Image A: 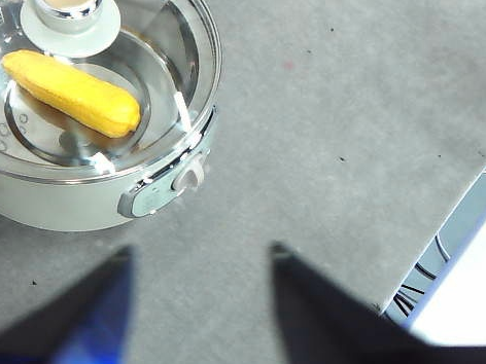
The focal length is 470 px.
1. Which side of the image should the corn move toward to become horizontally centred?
right
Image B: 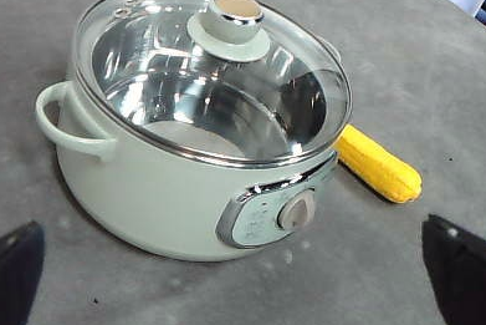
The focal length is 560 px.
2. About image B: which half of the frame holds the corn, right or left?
right
